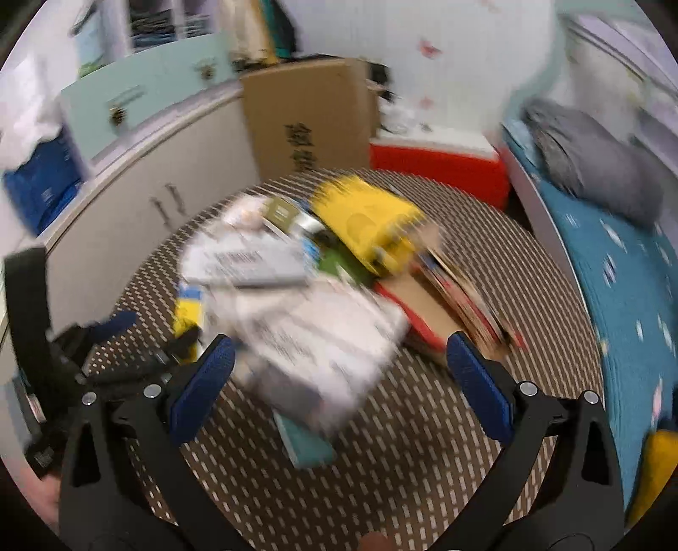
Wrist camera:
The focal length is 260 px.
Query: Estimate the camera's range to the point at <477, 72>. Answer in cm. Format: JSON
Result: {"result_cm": 103.4}
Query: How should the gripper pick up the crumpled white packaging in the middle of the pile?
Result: Pinch it gently by a raised edge and lift slowly so that it doesn't tear or drag other items along.
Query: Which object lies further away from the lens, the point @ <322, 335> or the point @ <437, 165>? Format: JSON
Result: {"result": "point @ <437, 165>"}
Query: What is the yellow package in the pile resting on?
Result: It is resting on top of other items in the pile on the brown patterned surface.
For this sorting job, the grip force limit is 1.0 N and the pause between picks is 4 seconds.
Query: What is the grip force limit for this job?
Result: The grip force limit is 1.0 N.
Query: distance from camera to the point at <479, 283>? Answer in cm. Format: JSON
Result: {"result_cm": 23.5}
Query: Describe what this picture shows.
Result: A wide-angle view of a room shows black gripper parts with blue pads in front of a pile of mixed packaging on a brown patterned surface, with a cardboard box, pale cabinets and a bed with a teal cover around it.
